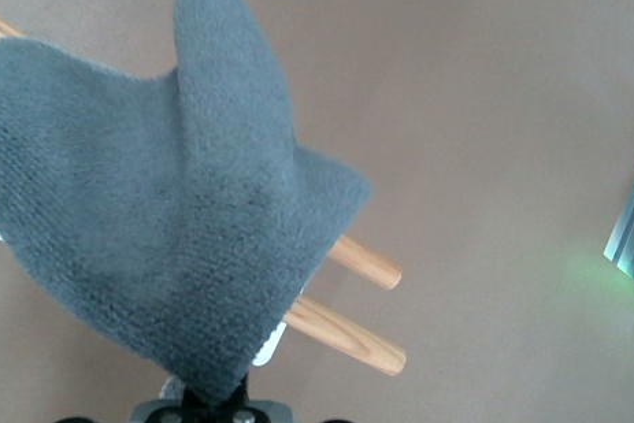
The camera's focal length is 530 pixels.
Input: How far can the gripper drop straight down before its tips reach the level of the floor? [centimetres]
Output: roughly 16.5 cm
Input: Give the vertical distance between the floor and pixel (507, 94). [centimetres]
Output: roughly 0.0 cm
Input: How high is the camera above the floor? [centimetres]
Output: roughly 32.2 cm
